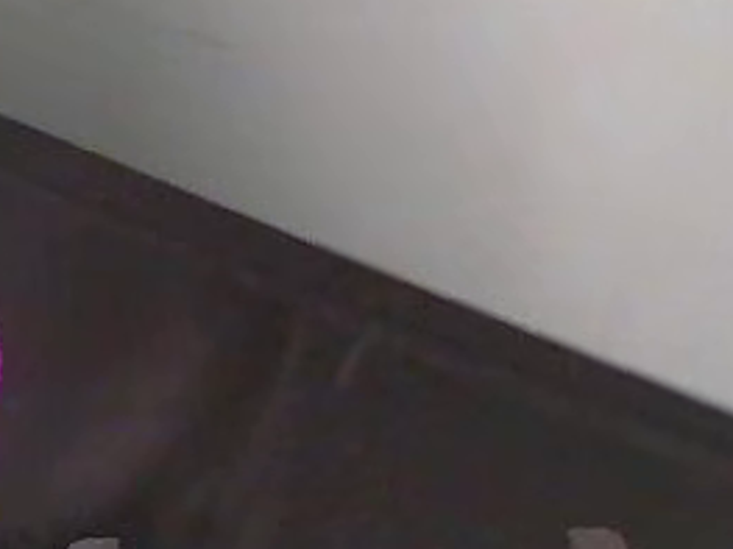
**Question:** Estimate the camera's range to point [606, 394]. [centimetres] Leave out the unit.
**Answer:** 44.3

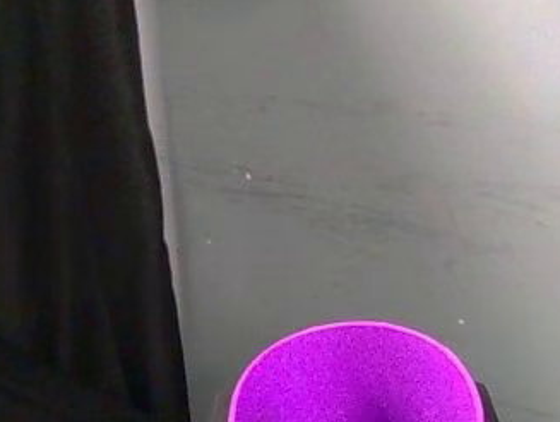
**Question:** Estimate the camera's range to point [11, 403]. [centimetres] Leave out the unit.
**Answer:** 72.1

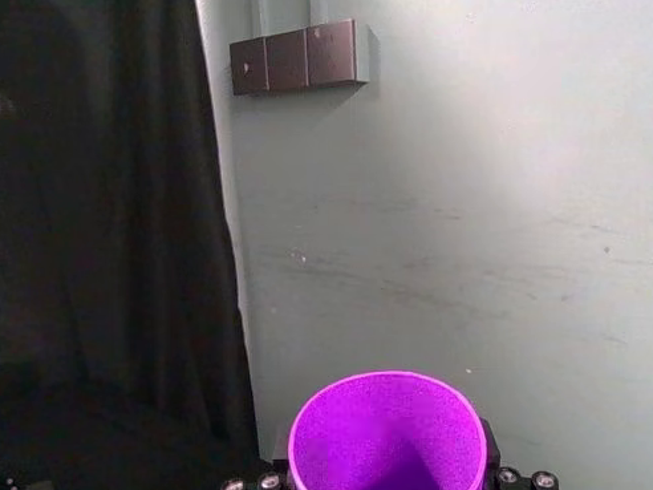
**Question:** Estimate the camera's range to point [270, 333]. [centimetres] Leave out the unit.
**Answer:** 102.1

